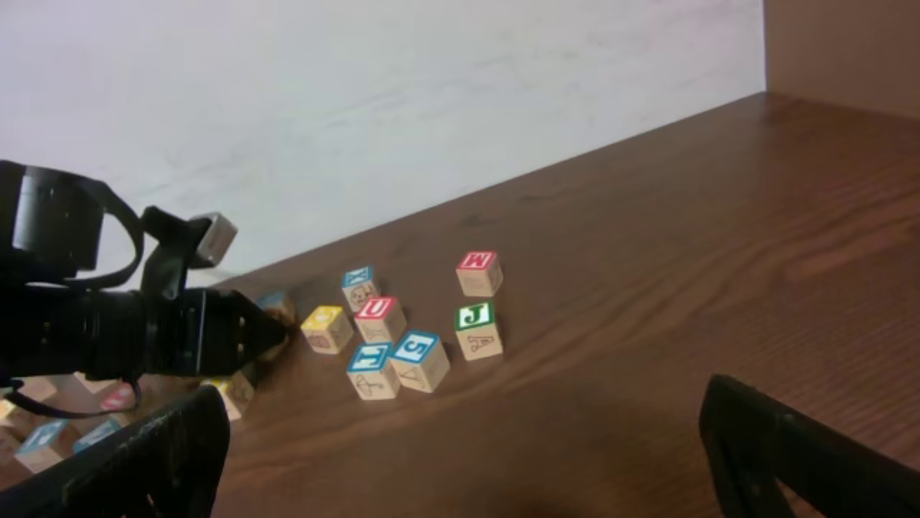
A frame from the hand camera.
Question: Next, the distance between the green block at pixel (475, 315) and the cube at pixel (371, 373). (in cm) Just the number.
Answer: 8.6

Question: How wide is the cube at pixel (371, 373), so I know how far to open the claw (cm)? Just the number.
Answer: 3.4

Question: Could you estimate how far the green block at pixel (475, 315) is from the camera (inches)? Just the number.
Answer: 13.9

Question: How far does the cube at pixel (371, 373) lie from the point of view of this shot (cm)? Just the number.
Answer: 33.5

